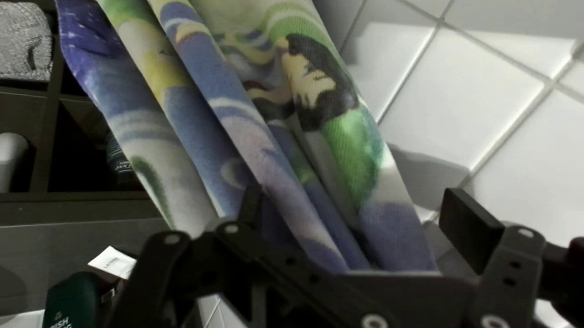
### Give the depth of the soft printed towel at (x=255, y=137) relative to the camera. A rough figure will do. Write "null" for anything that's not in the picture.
16 centimeters

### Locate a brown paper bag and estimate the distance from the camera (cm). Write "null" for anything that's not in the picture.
null

